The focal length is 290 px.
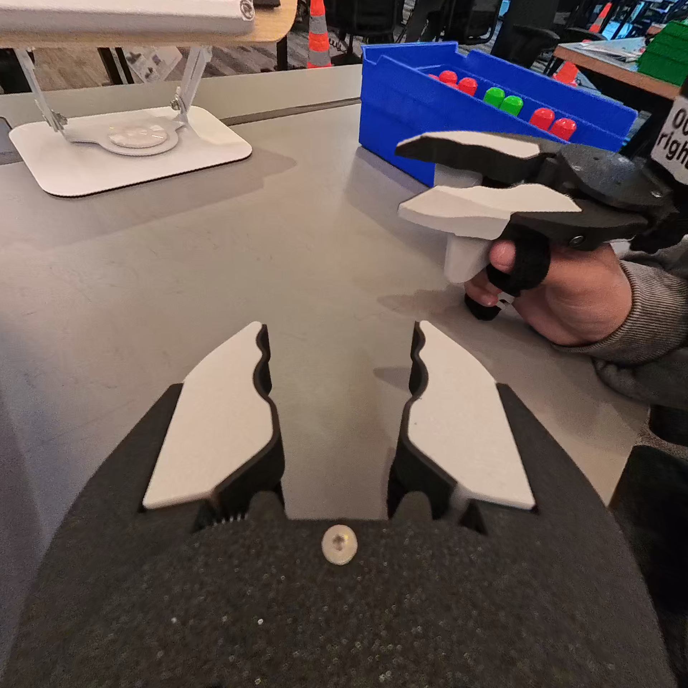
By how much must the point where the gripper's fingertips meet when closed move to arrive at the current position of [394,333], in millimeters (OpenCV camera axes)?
(44, 0, 100)

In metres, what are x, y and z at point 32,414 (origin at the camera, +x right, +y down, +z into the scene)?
(-0.186, 0.042, 0.172)

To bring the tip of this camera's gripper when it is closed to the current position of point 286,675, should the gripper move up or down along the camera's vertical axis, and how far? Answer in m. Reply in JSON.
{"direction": "down", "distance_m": 0.052}

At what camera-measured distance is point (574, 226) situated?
142 millimetres

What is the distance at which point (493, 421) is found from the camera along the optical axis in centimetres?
7.6

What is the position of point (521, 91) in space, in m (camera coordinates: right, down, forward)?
(0.254, -0.361, 0.412)

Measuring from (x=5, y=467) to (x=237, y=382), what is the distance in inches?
6.82

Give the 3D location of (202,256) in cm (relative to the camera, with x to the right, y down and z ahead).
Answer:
(-12.9, -8.0, 26.3)

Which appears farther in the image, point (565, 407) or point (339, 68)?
point (339, 68)

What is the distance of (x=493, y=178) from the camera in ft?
0.637

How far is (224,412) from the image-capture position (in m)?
0.079

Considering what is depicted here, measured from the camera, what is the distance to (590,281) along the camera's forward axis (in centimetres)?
18.3

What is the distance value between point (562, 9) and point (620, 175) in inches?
179.54

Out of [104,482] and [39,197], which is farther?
[39,197]

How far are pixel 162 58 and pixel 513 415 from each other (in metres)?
2.592

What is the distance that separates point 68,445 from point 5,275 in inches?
6.40

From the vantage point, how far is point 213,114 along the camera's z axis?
42.6 cm

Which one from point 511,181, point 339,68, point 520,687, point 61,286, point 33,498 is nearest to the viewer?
point 520,687

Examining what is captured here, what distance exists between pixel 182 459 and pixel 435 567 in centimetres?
5.7

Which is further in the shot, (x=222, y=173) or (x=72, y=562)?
(x=222, y=173)

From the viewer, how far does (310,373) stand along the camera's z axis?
0.696 ft

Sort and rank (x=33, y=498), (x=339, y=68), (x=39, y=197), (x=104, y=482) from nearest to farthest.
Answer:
(x=104, y=482) → (x=33, y=498) → (x=39, y=197) → (x=339, y=68)

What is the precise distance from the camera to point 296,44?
10.474 feet

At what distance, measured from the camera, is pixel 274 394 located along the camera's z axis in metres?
0.199

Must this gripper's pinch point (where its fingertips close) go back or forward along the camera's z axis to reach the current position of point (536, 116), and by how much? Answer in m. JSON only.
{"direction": "forward", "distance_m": 0.238}

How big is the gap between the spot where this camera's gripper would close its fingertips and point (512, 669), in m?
0.120

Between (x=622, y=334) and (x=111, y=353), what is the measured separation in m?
0.357
